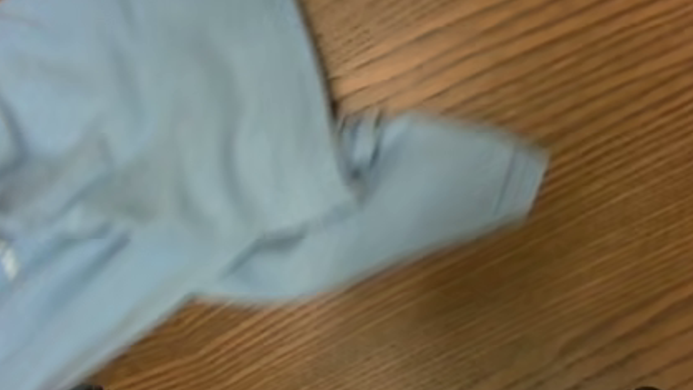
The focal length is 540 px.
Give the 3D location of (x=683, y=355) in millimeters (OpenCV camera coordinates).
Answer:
(161, 76, 246)

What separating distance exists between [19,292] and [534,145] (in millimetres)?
275

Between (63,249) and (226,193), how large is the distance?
0.305 feet

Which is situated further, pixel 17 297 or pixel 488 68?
pixel 17 297

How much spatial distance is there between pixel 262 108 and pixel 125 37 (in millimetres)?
79

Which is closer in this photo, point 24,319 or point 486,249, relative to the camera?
point 486,249

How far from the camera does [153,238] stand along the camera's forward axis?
0.907 feet

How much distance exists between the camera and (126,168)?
27.7 cm

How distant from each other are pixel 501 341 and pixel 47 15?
0.279 meters

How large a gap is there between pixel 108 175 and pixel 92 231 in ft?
0.101

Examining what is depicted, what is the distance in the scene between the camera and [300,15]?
0.866 feet

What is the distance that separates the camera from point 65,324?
28.4cm

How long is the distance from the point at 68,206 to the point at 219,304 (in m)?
0.094

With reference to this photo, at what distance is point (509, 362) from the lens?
10.09 inches

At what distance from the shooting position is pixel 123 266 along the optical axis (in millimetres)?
279

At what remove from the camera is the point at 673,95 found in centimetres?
24.2

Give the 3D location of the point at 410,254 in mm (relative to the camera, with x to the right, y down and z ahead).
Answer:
(31, 29, 260)

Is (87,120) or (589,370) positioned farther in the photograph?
(87,120)

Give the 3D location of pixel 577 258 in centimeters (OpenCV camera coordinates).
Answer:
(11.0, 3.0, 25.0)

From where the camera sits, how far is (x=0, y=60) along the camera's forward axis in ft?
0.931

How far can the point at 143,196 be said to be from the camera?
0.276 m
